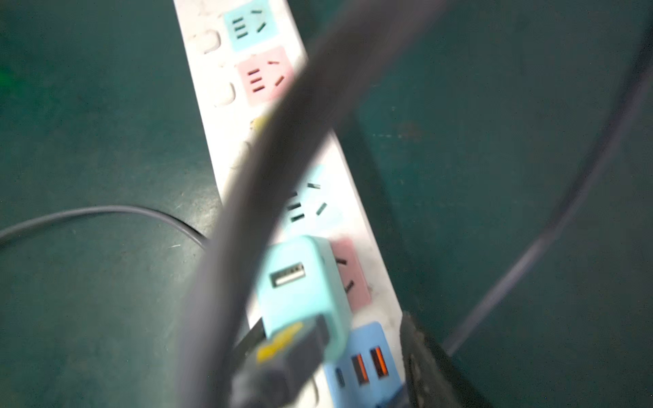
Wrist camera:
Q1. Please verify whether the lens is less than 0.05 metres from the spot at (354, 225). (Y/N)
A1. N.

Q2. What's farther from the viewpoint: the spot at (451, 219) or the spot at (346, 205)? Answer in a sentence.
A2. The spot at (451, 219), it's more distant.

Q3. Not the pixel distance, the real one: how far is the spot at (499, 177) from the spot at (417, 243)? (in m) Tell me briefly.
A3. About 0.070 metres apart.

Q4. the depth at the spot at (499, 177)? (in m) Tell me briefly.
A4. Roughly 0.155 metres.

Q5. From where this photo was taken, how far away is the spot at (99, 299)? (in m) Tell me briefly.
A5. Close to 0.165 metres.

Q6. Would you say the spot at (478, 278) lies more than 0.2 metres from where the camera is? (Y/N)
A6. N.

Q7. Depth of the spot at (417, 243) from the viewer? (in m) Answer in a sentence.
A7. It's about 0.151 metres away.

